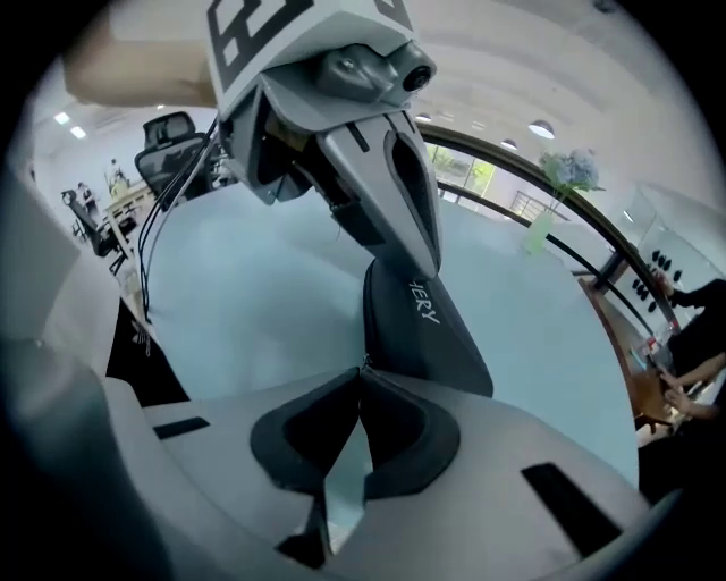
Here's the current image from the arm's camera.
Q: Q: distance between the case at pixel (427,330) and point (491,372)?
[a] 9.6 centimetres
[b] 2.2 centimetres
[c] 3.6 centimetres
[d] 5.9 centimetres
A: a
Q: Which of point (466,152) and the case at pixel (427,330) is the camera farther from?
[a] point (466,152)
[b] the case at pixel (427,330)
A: a
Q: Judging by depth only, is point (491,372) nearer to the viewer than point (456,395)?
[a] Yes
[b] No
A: b
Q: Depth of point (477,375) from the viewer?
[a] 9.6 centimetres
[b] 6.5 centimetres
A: a
